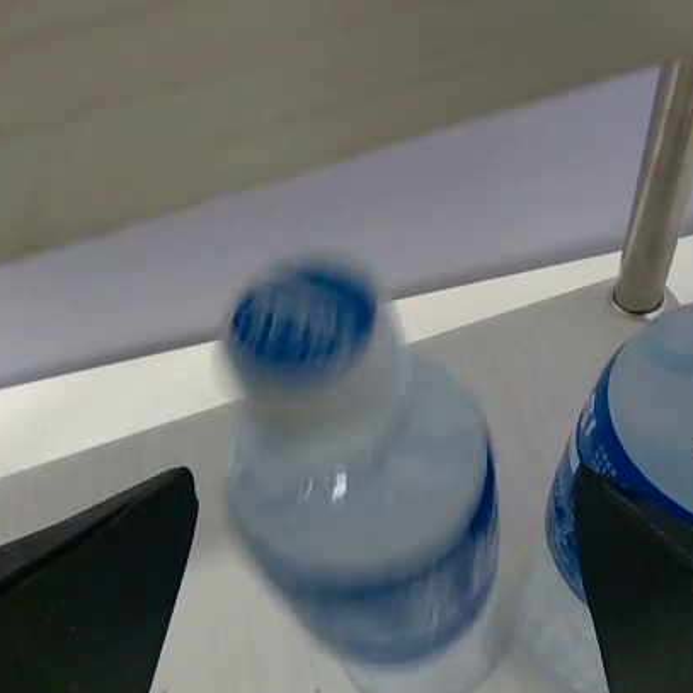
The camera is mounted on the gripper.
[request] how much left or right till im lined up with the metal leg
Report lengths in mm. Roughly is fine.
[reply] 115 right
[request] how far ahead along the gripper direction is the metal leg
Report lengths in mm. Roughly is fine. Number only.
[reply] 174
